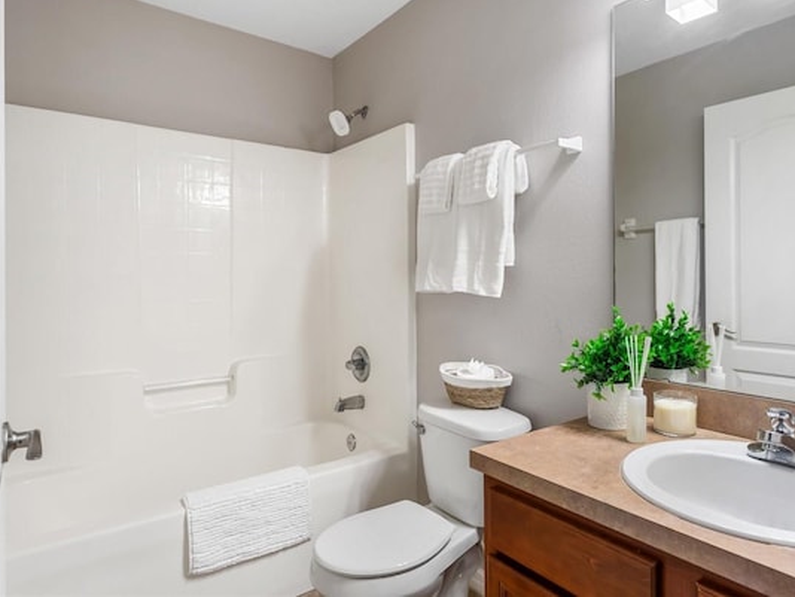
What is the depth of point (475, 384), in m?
1.85
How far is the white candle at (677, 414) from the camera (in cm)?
129.7
